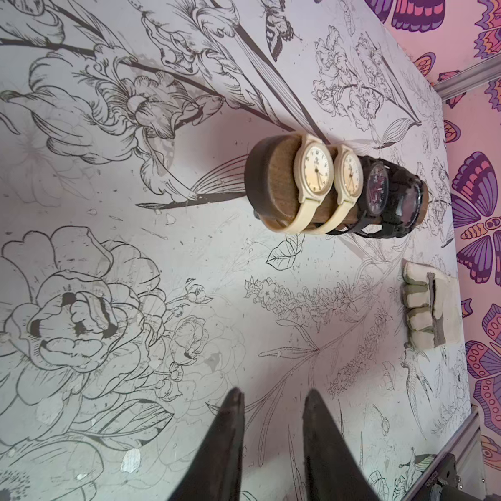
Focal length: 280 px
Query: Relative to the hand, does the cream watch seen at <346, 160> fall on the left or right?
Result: right
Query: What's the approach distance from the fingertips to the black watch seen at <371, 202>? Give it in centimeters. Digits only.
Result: 15.4
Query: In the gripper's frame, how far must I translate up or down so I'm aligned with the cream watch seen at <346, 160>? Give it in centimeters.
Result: 4.9 up
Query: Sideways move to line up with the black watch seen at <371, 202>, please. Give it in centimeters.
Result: 7.6 right
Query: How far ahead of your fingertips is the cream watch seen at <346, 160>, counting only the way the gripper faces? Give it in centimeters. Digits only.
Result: 13.6
